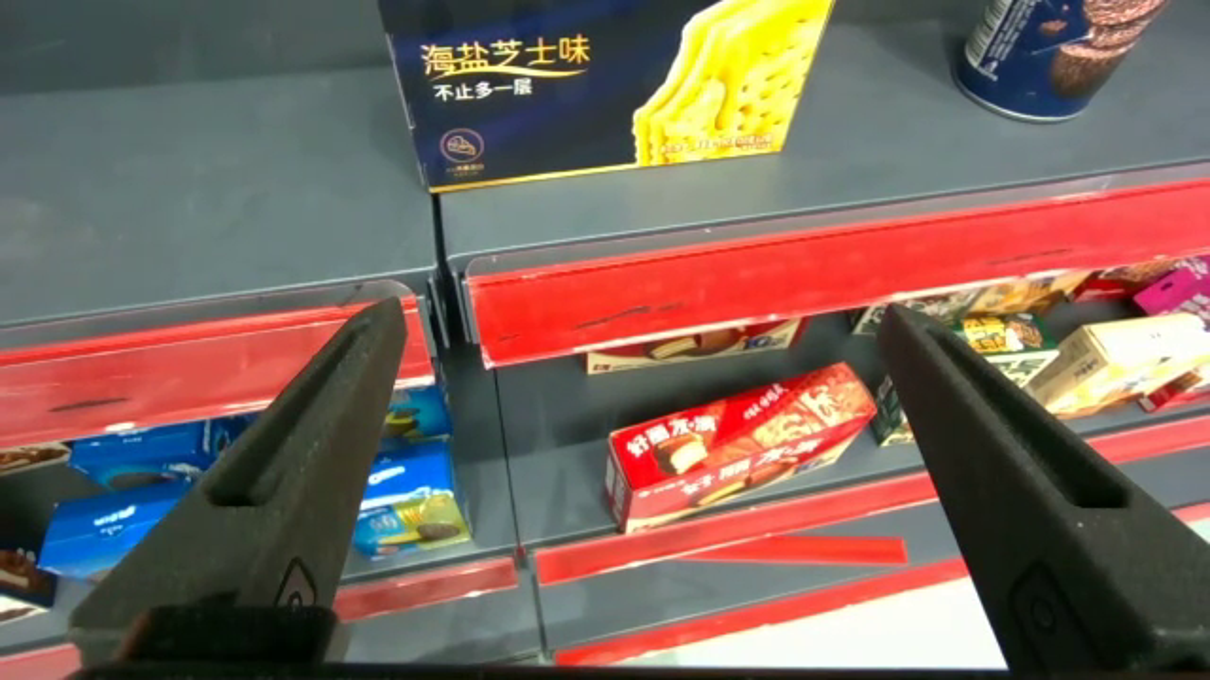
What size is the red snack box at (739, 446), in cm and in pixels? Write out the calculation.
Actual size ~ 23.3 cm
Edges: (607, 487), (874, 405)
Size in pixels = sqrt((874 - 607)**2 + (487 - 405)**2) = 279 px
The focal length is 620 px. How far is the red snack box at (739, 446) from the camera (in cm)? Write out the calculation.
Distance = focal length * actual size / size in pixels = 620 * 23.3 / 279 = 51.8 cm
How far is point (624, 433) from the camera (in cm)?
48.7
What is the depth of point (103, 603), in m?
0.060
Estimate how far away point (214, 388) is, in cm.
21.7
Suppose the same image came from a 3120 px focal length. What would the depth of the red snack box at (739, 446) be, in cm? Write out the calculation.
Distance = focal length * actual size / size in pixels = 3120 * 23.3 / 279 = 260.6 cm
